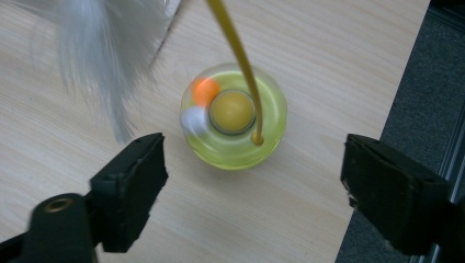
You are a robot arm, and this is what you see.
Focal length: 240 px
(1) Determine the physical width of the yellow-green round cat toy. [centimetres] No need to be exact. Write numbers in words.
Solution: eight centimetres
(2) What's the depth of the yellow-green round cat toy in this frame in centimetres? No need to be exact. Write numbers in words.
Solution: eighteen centimetres
